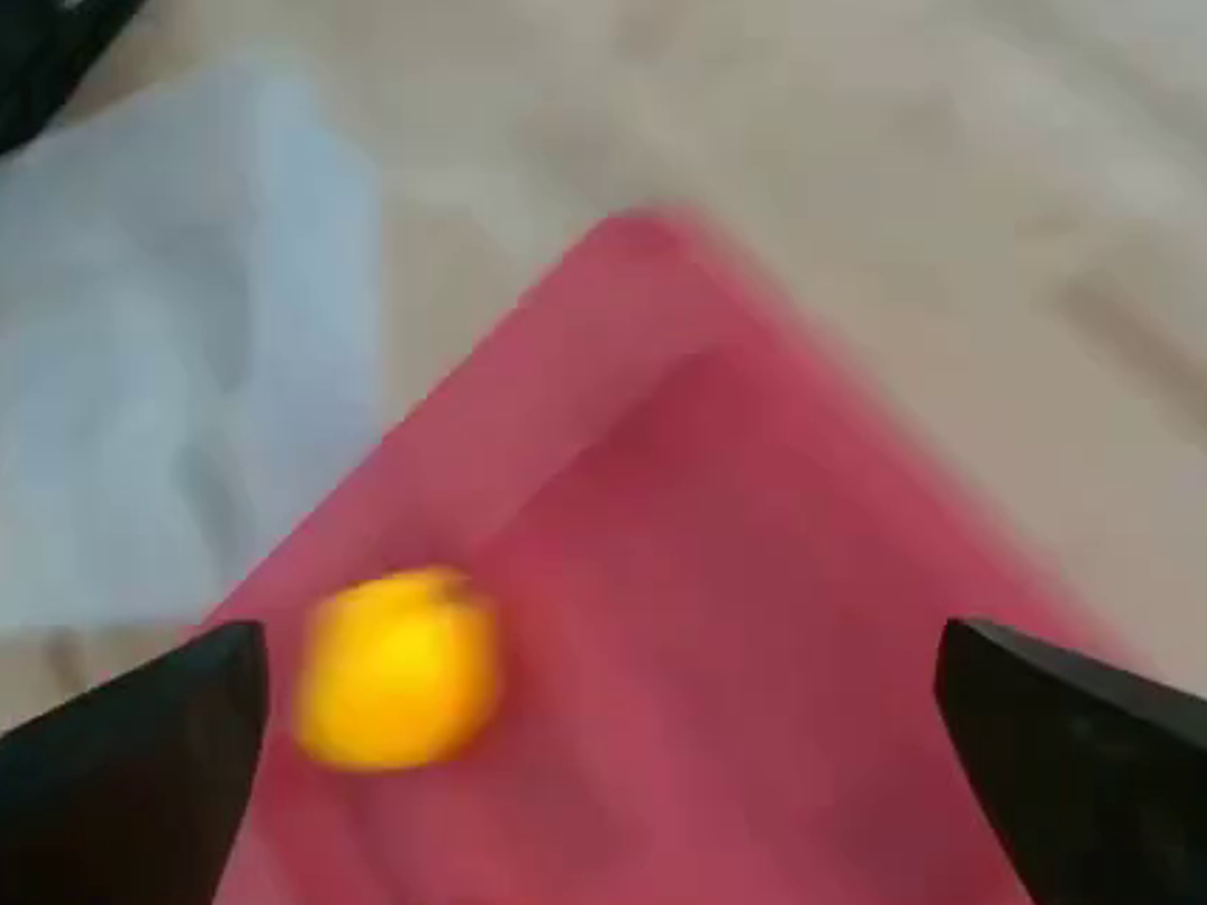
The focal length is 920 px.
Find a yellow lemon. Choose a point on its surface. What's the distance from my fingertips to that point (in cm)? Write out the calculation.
Where the fingertips would meet: pixel (624, 660), depth ≈ 10.9 cm
Yellow lemon: pixel (399, 674), depth ≈ 26.0 cm
Ahead = object depth − fingertip depth = 26.0 − 10.9 = 15.1 cm
Right of the fingertips ≈ -4.9 cm
Down from the fingertips ≈ 3.0 cm
Total distance = √(ahead² + right² + down²) = √(15.1² + (-4.9)² + 3.0²) = 16.2 cm
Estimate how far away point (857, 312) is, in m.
0.26
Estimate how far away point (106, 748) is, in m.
0.07
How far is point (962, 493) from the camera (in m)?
0.24
